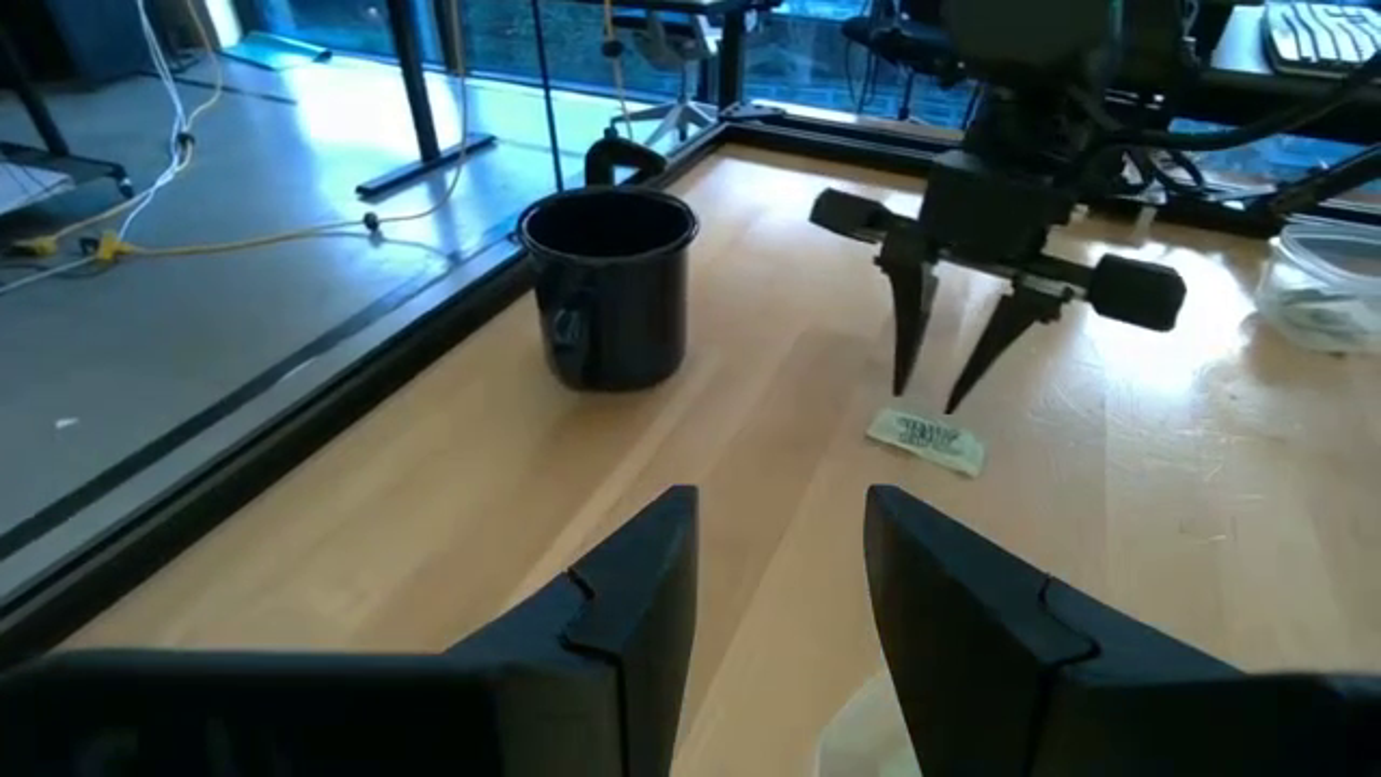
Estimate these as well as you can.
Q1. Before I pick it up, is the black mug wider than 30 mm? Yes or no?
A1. Yes.

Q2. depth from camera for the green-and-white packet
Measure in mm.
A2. Approximately 388 mm.

